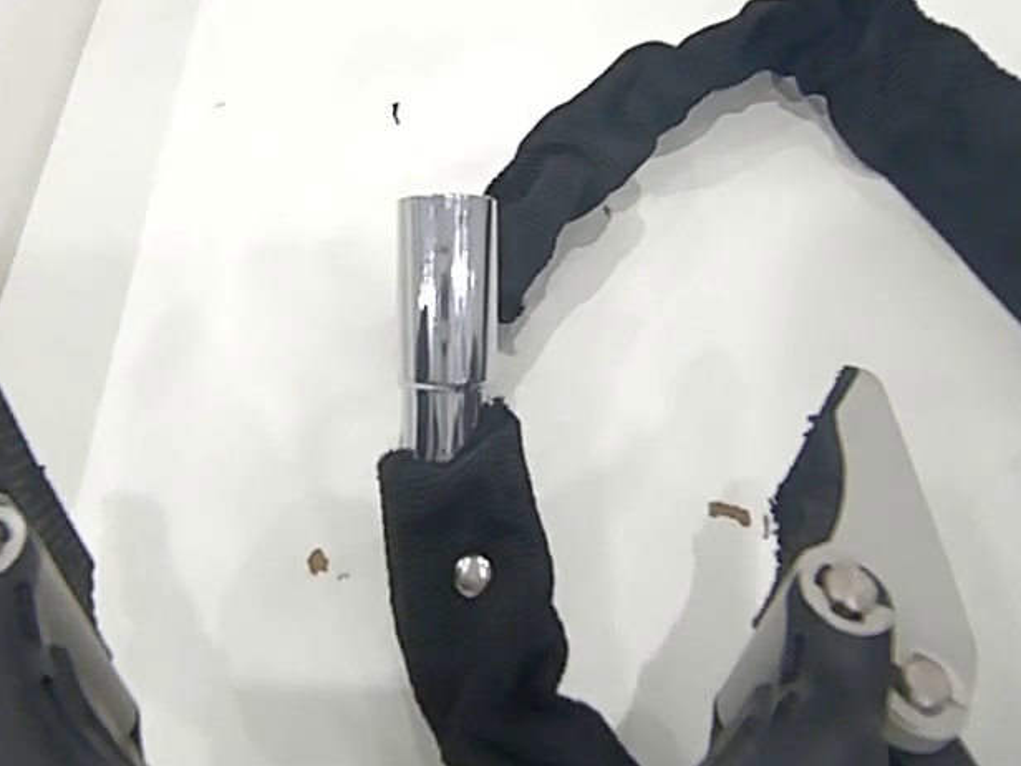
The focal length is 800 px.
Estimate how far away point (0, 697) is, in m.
0.07
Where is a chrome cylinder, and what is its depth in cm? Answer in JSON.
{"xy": [445, 234], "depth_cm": 14.2}
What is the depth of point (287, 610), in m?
0.15
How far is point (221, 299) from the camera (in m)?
0.19
